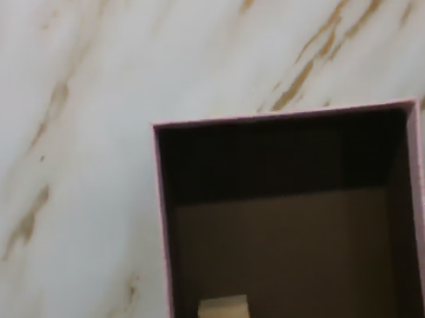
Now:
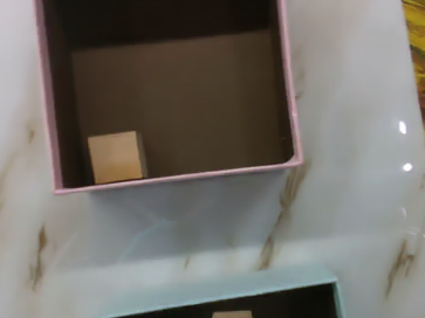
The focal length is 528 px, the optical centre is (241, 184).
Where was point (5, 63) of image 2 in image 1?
[106, 217]
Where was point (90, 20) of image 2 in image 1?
[197, 174]
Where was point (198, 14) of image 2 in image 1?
[309, 169]
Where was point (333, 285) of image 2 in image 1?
out of view
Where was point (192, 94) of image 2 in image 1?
[301, 252]
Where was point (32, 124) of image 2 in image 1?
[132, 282]
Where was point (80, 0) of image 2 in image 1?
[187, 153]
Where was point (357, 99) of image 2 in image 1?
out of view
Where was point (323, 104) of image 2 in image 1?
out of view
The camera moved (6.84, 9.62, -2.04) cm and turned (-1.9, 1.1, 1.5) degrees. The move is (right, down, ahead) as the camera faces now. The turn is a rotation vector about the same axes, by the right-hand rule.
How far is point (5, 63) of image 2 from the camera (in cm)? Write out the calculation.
In image 1: (106, 217)
Lens distortion: small
With the camera's turn undone = (106, 217) rotated by (1.9, -1.1, -1.5) degrees = (96, 203)
Shift in y = 203 - 63 = 140 px
Pixels from centre = 203 - 184 = 19 px
Depth = (focal length * move down - pixels from centre * move ahead) / shift = (528 * 9.62 - 19 * (-2.04)) / 140 = (5079.36 - (-38.76)) / 140 = 5118.12 / 140 = 36.6 cm
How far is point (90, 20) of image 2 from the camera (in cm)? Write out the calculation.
In image 1: (197, 174)
Lens distortion: small
With the camera's turn undone = (197, 174) rotated by (1.9, -1.1, -1.5) degrees = (186, 158)
Shift in y = 158 - 20 = 138 px
Pixels from centre = 158 - 184 = -26 px
Depth = (focal length * move down - pixels from centre * move ahead) / shift = (528 * 9.62 - (-26) * (-2.04)) / 138 = (5079.36 - 53.04) / 138 = 5026.32 / 138 = 36.4 cm
